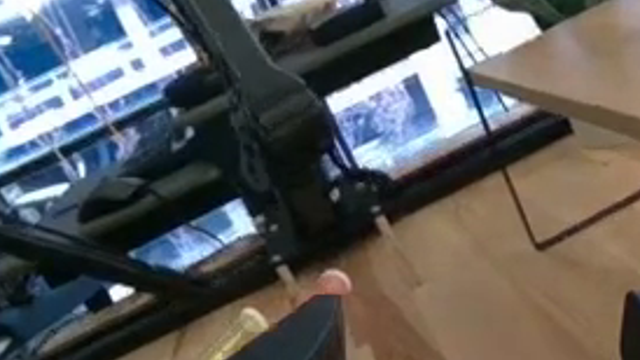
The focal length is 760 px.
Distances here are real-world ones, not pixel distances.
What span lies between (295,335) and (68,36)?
3.200 meters

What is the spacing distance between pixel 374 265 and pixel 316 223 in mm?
106

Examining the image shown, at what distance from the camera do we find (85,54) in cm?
310.8

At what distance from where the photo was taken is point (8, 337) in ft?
2.599

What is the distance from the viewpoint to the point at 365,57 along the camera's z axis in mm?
1122

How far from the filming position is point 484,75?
1.546 feet

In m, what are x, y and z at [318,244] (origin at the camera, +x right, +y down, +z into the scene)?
(0.002, 0.063, 0.745)

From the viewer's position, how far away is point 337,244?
0.747 m

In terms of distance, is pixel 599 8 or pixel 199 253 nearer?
pixel 599 8

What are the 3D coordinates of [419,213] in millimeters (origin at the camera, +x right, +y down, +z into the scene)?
(99, 33, 733)

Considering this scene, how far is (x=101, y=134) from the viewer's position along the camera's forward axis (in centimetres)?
318.9

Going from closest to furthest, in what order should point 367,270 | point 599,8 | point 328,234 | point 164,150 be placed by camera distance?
point 599,8 → point 367,270 → point 328,234 → point 164,150

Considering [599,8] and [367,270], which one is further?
[367,270]

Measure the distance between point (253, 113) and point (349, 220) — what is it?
0.456 ft

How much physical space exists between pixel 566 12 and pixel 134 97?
2692mm

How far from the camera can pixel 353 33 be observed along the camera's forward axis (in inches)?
45.36

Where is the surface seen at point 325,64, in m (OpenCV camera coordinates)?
(0.013, -0.170, 1.127)

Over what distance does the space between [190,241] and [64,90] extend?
8.146ft

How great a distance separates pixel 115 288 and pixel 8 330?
117 millimetres

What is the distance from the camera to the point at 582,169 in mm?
646

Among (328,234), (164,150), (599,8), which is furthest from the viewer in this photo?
(164,150)

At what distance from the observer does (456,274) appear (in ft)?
1.873
